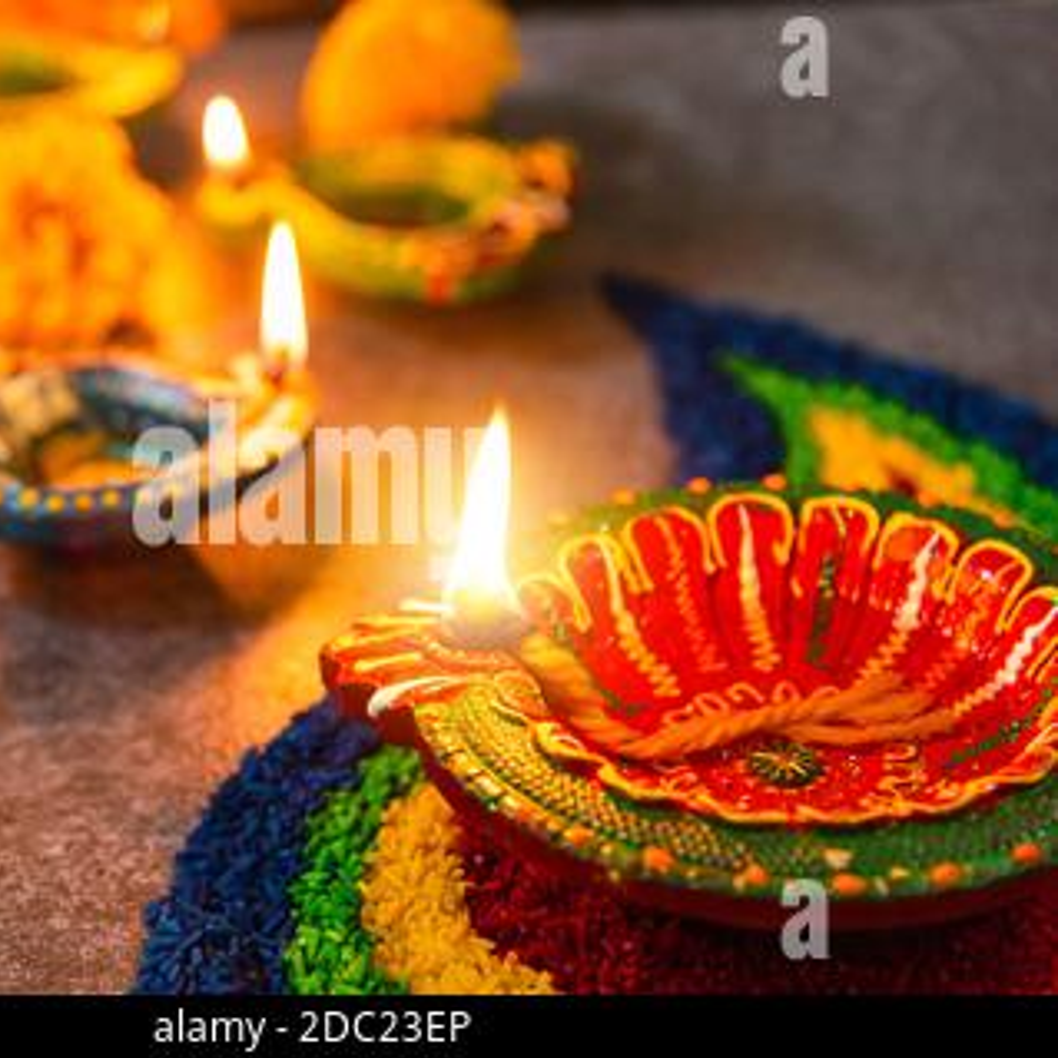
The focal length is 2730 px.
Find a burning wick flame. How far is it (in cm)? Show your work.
Location: (485, 529)
Endpoints: (475, 605), (499, 409)
Span in pixels = √((499 - 475)² + (605 - 409)²) = 197 px
Physical span ≈ 2.8 cm
Depth = focal length × physical span / span in pixels = 2730 × 2.8 / 197 = 38.8 cm
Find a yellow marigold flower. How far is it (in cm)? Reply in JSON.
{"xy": [41, 230], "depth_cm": 50.9}
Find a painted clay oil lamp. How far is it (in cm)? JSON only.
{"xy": [97, 429], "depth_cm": 48.0}
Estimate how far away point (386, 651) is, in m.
0.388
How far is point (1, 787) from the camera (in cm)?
42.7
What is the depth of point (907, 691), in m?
0.402
